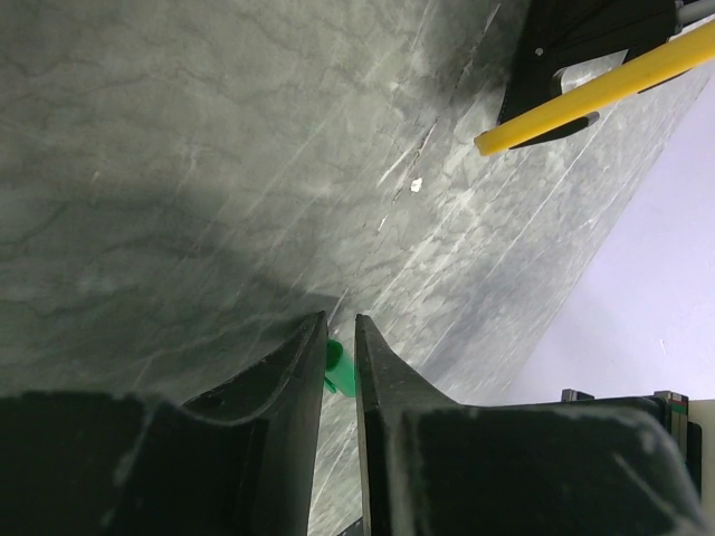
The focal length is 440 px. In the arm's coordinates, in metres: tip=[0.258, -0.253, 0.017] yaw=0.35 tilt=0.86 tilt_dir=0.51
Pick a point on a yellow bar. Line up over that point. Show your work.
Yellow bar: at (688, 50)
Where the gripper would land: (324, 312)
Error right in the image ≈ 0.030 m
Error up in the image ≈ 0.092 m
Image right, in the arm's axes = (cos(yaw), sin(yaw)) = (cos(0.35), sin(0.35)) = (0.939, 0.343)
Image up, in the arm's axes = (-sin(yaw), cos(yaw)) = (-0.343, 0.939)
Move = error right * image right + error up * image up = 0.030 * (0.939, 0.343) + 0.092 * (-0.343, 0.939) = (-0.003, 0.097) m
New position = tip + move = (0.258, -0.253) + (-0.003, 0.097) = (0.255, -0.156) m
Distance to move = sqrt((-0.003)^2 + 0.097^2) = 0.097 m
Lined up before moving (within 0.02 m)? 0.097 >= 0.02, so no
